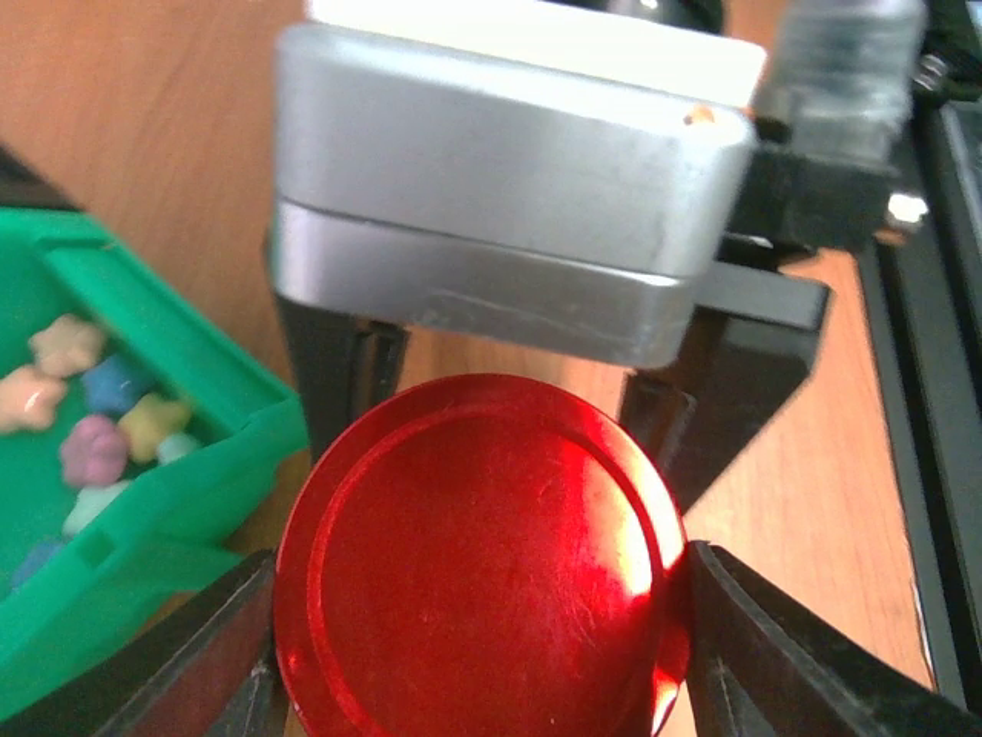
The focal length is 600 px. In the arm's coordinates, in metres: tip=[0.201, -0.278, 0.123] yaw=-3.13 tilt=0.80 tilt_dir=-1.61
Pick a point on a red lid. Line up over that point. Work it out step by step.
Red lid: pixel (482, 579)
Spot straight below the gripper: (489, 587)
Gap right in the image ~ -0.002 m
Gap up in the image ~ 0.001 m
Image right, in the arm's axes = (cos(yaw), sin(yaw)) = (cos(-3.13), sin(-3.13)) = (-1.000, -0.012)
Image up, in the arm's axes = (-sin(yaw), cos(yaw)) = (0.012, -1.000)
Move = gap right * image right + gap up * image up = -0.002 * (-1.000, -0.012) + 0.001 * (0.012, -1.000) = (0.002, -0.001) m
New position = tip + move = (0.201, -0.278) + (0.002, -0.001) = (0.203, -0.279) m
Length of the move = sqrt(0.002**2 + (-0.001)**2) = 0.002 m
Lined up to begin with (within 0.02 m)? 0.002 < 0.02, so yes
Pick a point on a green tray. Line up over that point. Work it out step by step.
Green tray: pixel (151, 548)
Spot straight below the gripper: (489, 587)
Gap right in the image ~ -0.076 m
Gap up in the image ~ 0.010 m
Image right, in the arm's axes = (cos(yaw), sin(yaw)) = (cos(-3.13), sin(-3.13)) = (-1.000, -0.012)
Image up, in the arm's axes = (-sin(yaw), cos(yaw)) = (0.012, -1.000)
Move = gap right * image right + gap up * image up = -0.076 * (-1.000, -0.012) + 0.010 * (0.012, -1.000) = (0.076, -0.009) m
New position = tip + move = (0.201, -0.278) + (0.076, -0.009) = (0.277, -0.287) m
Length of the move = sqrt(0.076**2 + (-0.009)**2) = 0.077 m
Lined up to begin with (within 0.02 m)? 0.077 >= 0.02, so no
